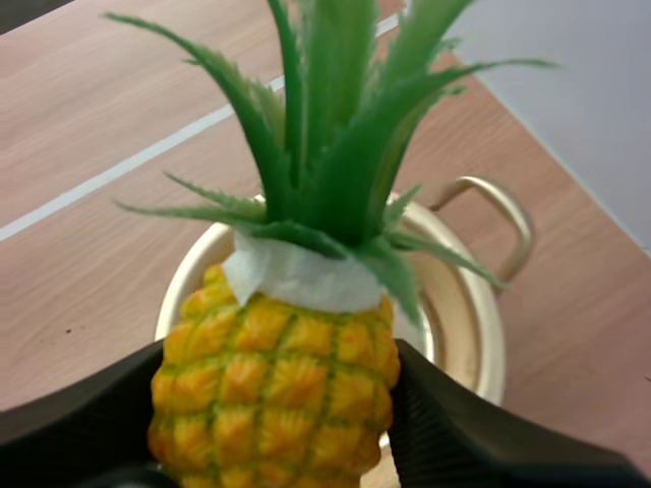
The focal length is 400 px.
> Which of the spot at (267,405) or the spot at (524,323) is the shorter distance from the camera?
spot at (267,405)
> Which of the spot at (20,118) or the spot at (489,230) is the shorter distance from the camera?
spot at (489,230)
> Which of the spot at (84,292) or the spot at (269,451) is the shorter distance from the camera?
spot at (269,451)
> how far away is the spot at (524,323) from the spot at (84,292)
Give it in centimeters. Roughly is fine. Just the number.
31
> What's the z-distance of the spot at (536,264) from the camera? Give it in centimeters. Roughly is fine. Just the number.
26
